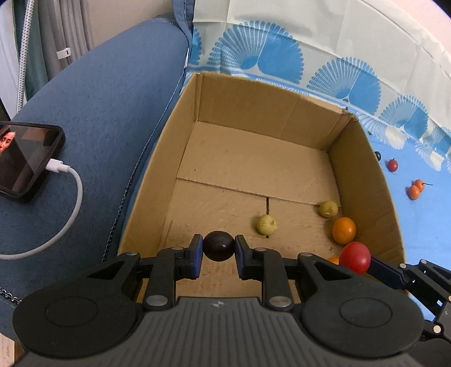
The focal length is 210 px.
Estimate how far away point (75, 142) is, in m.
0.163
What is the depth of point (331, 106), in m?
0.294
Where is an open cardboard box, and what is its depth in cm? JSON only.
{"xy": [248, 97], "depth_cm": 30.9}
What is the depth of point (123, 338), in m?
0.040
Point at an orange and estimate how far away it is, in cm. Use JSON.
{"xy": [343, 230], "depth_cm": 24.7}
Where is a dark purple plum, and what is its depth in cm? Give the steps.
Position in the image: (219, 246)
Opposite edges: (219, 230), (219, 261)
Size in the image = 261 - 230 = 31 px
True size ≈ 2.1 cm
Distance = focal length × true size / size in the image = 210 × 2.1 / 31 = 14.2 cm
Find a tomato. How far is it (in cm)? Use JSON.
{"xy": [354, 257], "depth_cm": 13.8}
